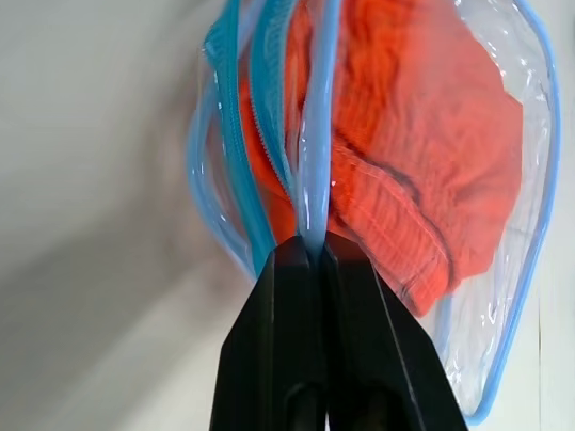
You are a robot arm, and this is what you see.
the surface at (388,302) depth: 0.07 m
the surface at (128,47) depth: 0.15 m
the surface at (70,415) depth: 0.12 m
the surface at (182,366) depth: 0.14 m
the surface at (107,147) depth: 0.14 m
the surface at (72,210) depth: 0.13 m
